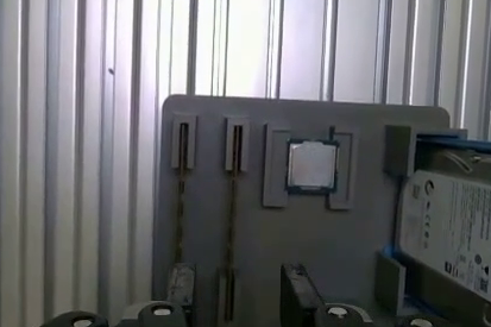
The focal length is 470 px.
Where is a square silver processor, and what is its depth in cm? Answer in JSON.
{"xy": [313, 158], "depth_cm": 32.3}
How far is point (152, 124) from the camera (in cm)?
33.8
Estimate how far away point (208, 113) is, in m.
0.329
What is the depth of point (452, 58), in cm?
34.1
